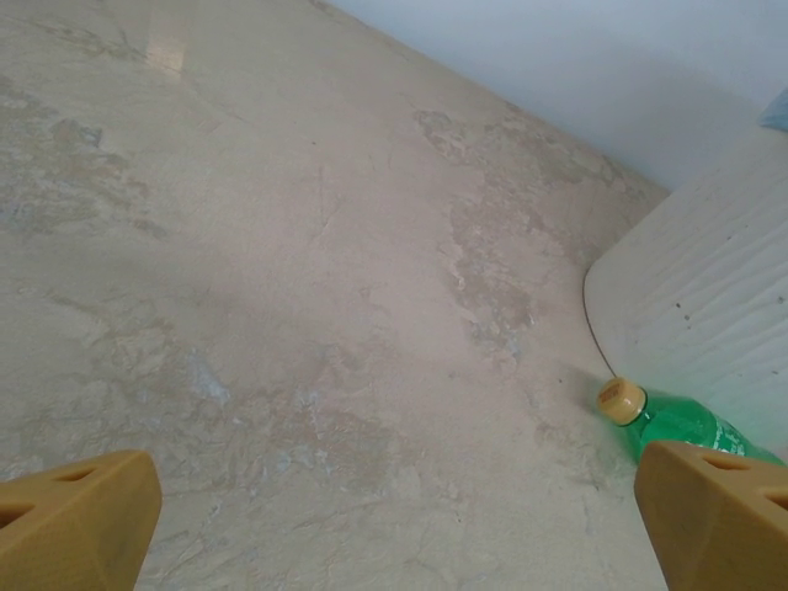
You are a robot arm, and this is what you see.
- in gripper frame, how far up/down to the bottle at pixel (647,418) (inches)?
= down 6.2
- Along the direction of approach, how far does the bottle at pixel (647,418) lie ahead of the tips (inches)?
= 7.8
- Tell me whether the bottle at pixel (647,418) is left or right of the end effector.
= right
